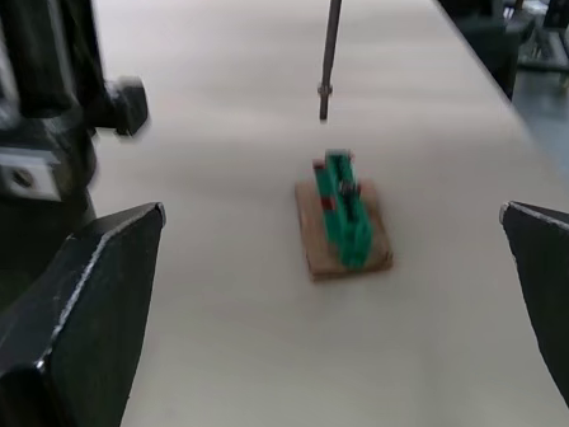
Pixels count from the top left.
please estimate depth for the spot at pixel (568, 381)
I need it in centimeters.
7.8 centimeters
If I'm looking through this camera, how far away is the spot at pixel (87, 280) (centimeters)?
6.9 centimeters
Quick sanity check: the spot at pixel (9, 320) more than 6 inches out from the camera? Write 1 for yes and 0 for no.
0
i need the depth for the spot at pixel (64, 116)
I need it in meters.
0.102 meters
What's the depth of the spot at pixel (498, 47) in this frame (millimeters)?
812 millimeters
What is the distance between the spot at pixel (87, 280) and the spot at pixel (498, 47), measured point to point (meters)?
0.884 meters
